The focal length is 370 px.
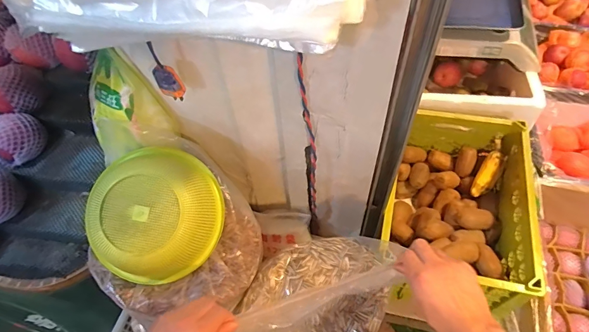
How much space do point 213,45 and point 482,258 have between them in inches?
26.67

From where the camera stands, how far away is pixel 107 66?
58.6 centimetres

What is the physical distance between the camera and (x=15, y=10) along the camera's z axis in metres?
0.372

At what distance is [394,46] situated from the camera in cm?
42.9

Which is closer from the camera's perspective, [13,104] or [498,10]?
[13,104]

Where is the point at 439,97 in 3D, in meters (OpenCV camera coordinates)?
(0.369, -0.175, 0.933)

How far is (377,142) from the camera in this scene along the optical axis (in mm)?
577

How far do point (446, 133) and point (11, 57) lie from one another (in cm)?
105.9

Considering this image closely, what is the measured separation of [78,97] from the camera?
2.664ft

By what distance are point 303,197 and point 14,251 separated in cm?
58.0

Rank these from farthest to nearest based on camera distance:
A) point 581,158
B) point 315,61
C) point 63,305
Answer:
1. point 581,158
2. point 63,305
3. point 315,61

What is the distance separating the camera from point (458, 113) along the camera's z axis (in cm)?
89.6

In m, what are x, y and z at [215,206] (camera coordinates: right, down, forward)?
(-0.128, 0.065, 0.588)

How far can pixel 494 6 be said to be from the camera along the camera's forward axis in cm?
96.6

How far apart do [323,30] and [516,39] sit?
2.801ft

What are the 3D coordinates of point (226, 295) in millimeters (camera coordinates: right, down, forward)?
(-106, 203, 573)

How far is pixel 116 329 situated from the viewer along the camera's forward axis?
30.89 inches

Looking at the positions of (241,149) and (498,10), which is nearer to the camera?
(241,149)

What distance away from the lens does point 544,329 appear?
76.1cm

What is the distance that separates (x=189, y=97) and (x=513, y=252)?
0.723 metres

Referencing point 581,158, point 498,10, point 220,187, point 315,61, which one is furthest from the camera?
point 581,158

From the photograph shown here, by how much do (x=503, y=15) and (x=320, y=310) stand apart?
87.1 cm

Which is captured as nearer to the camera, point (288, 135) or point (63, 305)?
point (288, 135)
